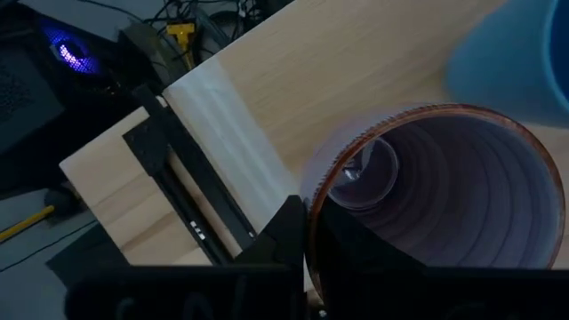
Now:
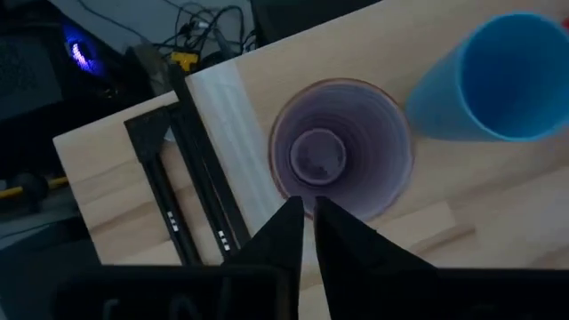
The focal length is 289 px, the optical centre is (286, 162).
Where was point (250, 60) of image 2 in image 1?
[236, 52]
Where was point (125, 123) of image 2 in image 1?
[124, 136]
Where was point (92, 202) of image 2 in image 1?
[115, 221]
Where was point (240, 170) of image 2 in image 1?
[251, 188]
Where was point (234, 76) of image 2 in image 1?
[220, 77]
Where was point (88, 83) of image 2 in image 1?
[86, 85]
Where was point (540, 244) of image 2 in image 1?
out of view
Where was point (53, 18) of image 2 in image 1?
[29, 22]
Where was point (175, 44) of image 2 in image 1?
[167, 15]
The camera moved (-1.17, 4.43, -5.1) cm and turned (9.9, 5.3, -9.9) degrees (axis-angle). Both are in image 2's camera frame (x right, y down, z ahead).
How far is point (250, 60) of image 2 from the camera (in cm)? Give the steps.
Same point in image 1: (236, 52)
Lens distortion: small
Corrected for the turn = (236, 52) rotated by (-9.9, -5.3, 9.9) degrees = (226, 96)
Parallax in y = 96 - 60 = 36 px
Pixels from centre = 96 - 162 = -66 px
Depth = (focal length · move down - pixels from centre · move ahead) / parallax = (289 · 4.43 - (-66) · (-5.1)) / 36 = (1280.27 - 336.6) / 36 = 943.67 / 36 = 26.2 cm
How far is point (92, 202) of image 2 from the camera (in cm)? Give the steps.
Same point in image 1: (115, 221)
Lens distortion: small
Corrected for the turn = (115, 221) rotated by (-9.9, -5.3, 9.9) degrees = (55, 244)
Parallax in y = 244 - 202 = 42 px
Pixels from centre = 244 - 162 = 82 px
Depth = (focal length · move down - pixels from centre · move ahead) / parallax = (289 · 4.43 - 82 · (-5.1)) / 42 = (1280.27 - (-418.2)) / 42 = 1698.47 / 42 = 40.4 cm
